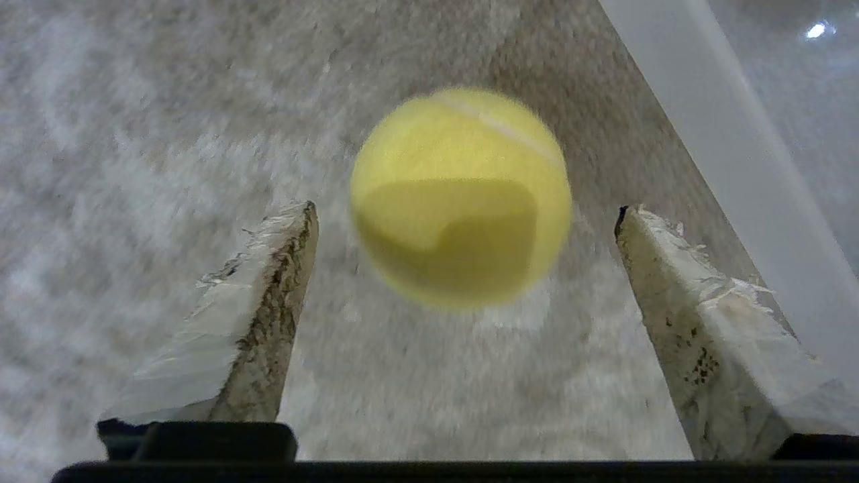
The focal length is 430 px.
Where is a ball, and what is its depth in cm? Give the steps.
Pixel: (461, 198)
Opposite edges: (353, 220), (566, 177)
Apparent size = √((566 − 353)² + (220 − 177)²) = 217 px
Real size ≈ 6.4 cm
Distance from the camera = focal length × real size ÷ apparent size = 430 × 6.4 ÷ 217 = 12.7 cm
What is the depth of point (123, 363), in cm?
21.9
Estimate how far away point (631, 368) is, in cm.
19.0
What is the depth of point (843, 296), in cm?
16.7
